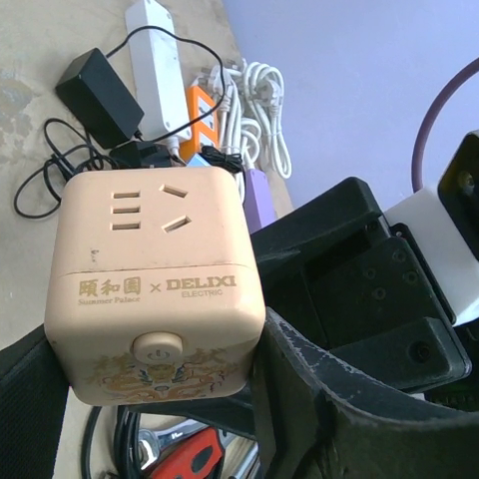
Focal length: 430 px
<question>To drag a selection box from the center of the beige socket at column 154, row 323 to the center of the black adapter at column 92, row 90 in top-origin pixel coordinates, would the y displacement be positive or negative?</question>
<answer>negative</answer>
<question>Suppose we store range-from-camera for the black adapter at column 92, row 90 and the beige socket at column 154, row 323. Which gets the maximum of the two ranges, the black adapter at column 92, row 90 or the beige socket at column 154, row 323?</question>
<answer>the black adapter</answer>
<question>If the photo were rotated 90 degrees clockwise, which would be further left: the beige socket at column 154, row 323 or the black adapter at column 92, row 90?</question>
<answer>the beige socket</answer>
